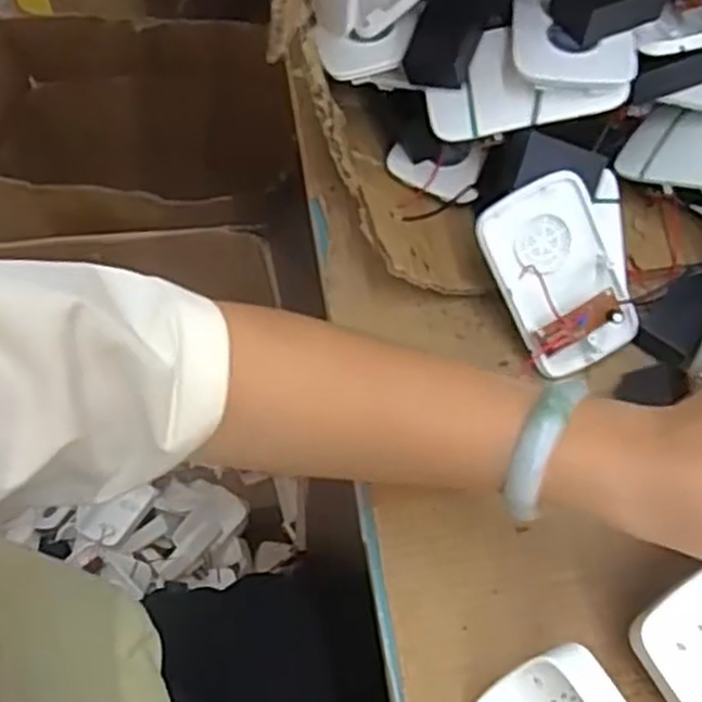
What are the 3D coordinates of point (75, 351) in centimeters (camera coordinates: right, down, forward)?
(-9.7, 0.1, 29.3)

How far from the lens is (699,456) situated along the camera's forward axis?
273 mm

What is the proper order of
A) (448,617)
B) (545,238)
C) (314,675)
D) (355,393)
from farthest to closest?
1. (314,675)
2. (545,238)
3. (448,617)
4. (355,393)

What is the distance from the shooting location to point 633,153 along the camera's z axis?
0.461m

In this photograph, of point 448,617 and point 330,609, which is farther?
point 330,609

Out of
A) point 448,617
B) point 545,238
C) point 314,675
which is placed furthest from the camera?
point 314,675

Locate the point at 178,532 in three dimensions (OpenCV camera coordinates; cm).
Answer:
(-22.2, 23.6, 103.8)

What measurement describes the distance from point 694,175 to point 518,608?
24.1cm

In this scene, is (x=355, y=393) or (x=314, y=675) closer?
(x=355, y=393)

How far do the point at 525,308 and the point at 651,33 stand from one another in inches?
5.85

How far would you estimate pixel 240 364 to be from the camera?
332 millimetres

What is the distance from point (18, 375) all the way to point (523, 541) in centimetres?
23.8

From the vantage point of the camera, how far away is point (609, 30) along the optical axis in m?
0.401

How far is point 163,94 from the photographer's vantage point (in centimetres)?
126.2

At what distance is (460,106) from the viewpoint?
0.421 metres

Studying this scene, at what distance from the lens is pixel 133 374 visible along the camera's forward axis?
12.02 inches

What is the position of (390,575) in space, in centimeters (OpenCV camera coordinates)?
(1.9, 10.9, 38.2)

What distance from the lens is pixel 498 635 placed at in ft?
1.195

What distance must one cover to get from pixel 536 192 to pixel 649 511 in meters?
0.182

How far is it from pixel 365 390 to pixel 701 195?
23.4cm

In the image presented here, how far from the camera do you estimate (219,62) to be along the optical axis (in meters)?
1.198

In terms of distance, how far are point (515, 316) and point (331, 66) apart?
0.155 metres
